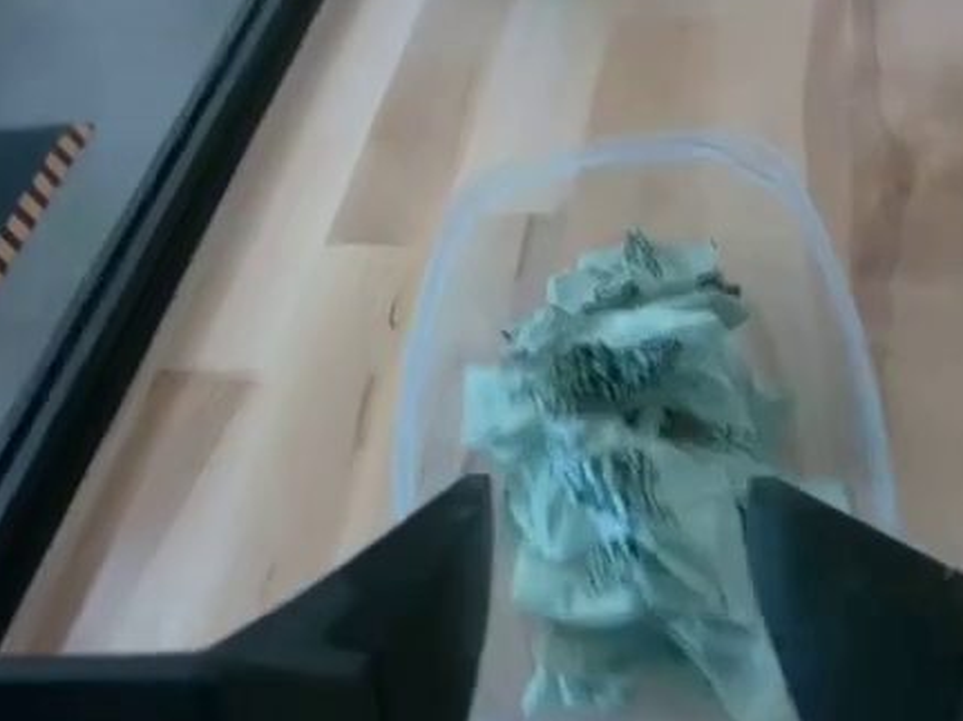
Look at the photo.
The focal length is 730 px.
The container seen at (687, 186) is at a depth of 23.3 centimeters.
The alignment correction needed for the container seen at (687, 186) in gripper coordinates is 3.2 centimeters right and 3.5 centimeters up.
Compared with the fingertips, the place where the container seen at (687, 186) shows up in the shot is higher.
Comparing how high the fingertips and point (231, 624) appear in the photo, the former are higher.
